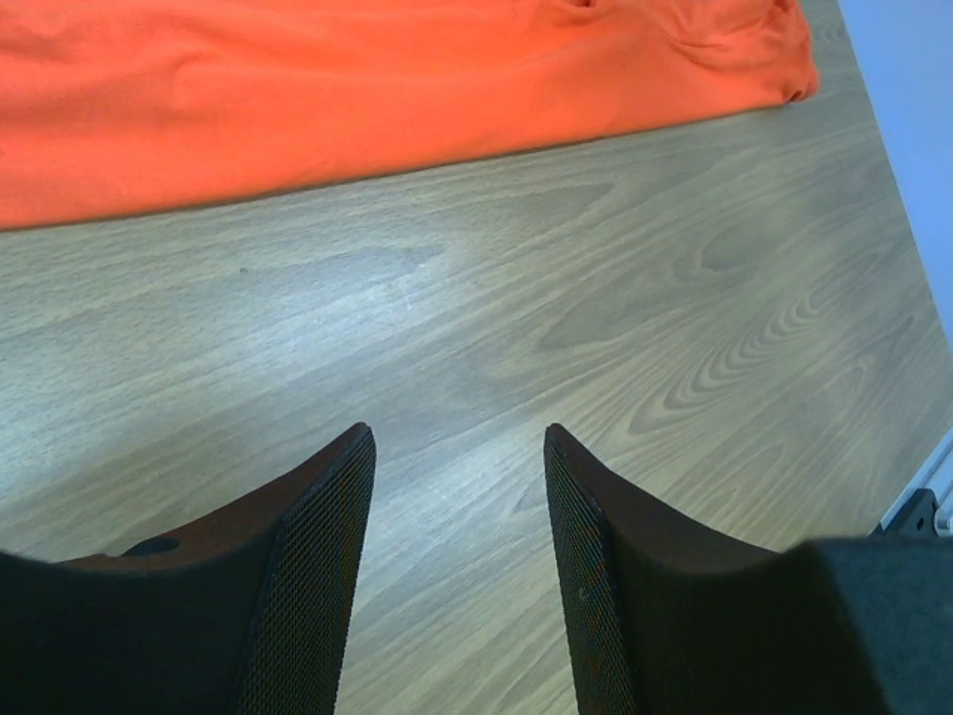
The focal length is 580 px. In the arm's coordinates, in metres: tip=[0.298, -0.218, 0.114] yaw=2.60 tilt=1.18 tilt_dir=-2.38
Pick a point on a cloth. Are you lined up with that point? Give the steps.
Cloth: pixel (143, 105)
Where the gripper would land if lowered vertically: (327, 452)
Error right in the picture ≈ -0.079 m
Error up in the picture ≈ 0.124 m
Picture right, in the arm's axes = (cos(yaw), sin(yaw)) = (cos(2.60), sin(2.60)) = (-0.857, 0.516)
Picture up, in the arm's axes = (-sin(yaw), cos(yaw)) = (-0.516, -0.857)
Move = error right · picture right + error up · picture up = -0.079 · (-0.857, 0.516) + 0.124 · (-0.516, -0.857) = (0.004, -0.147) m
New position = tip + move = (0.298, -0.218) + (0.004, -0.147) = (0.302, -0.365) m
Length of the move = √(0.004² + (-0.147)²) = 0.147 m
Lined up (within 0.02 m)? 0.147 ≥ 0.02, so no
